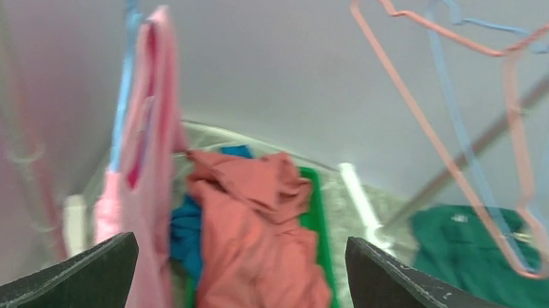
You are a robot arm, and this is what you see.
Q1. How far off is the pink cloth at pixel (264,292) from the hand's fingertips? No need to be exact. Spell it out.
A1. Forty-five centimetres

